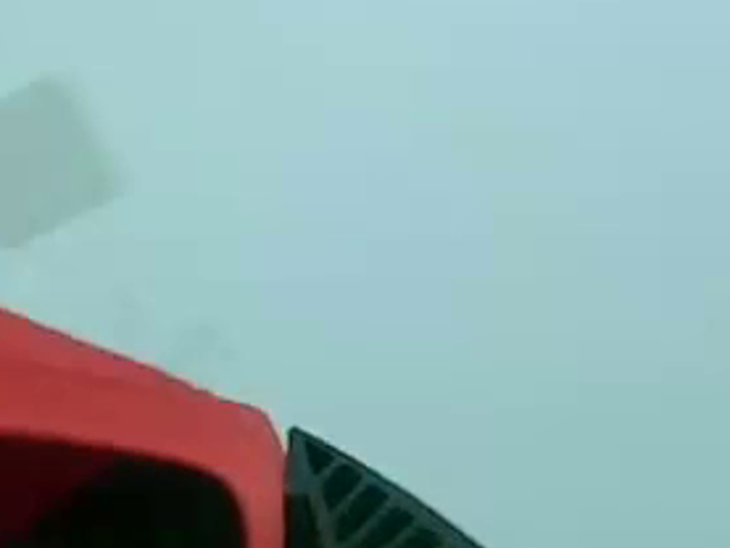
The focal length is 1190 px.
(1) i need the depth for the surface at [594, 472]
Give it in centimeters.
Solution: 50.5 cm
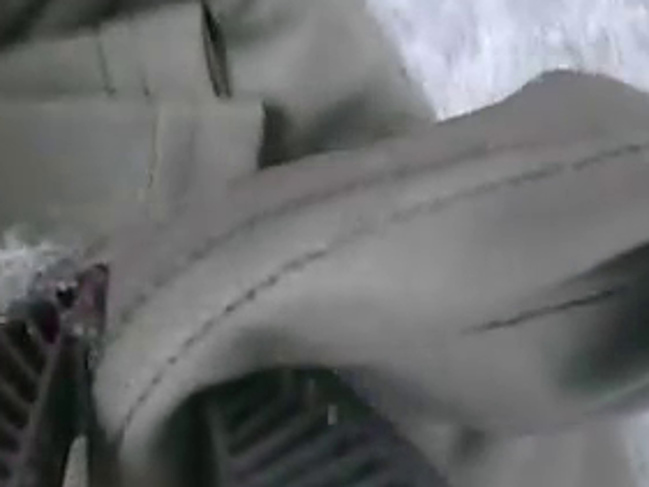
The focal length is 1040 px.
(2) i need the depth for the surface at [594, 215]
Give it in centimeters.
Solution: 11.5 cm
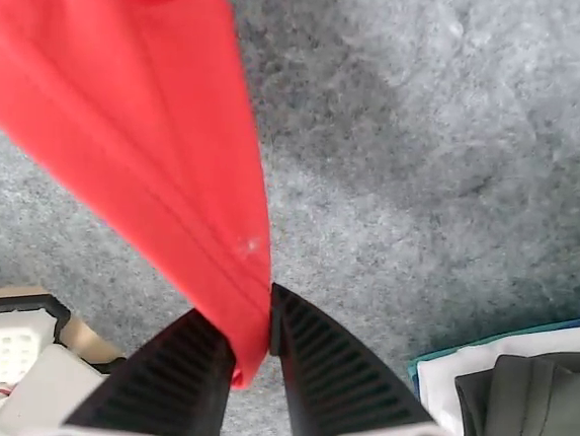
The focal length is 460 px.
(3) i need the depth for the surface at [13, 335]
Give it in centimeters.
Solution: 23.1 cm
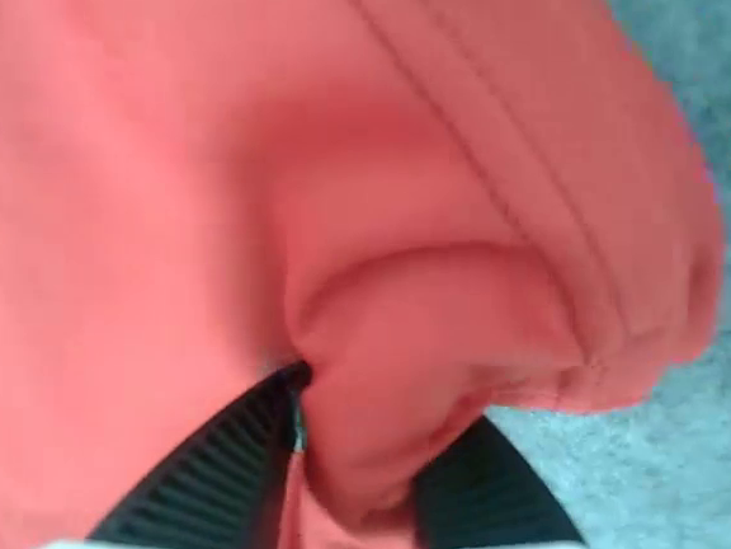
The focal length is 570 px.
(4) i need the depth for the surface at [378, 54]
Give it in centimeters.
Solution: 9.4 cm
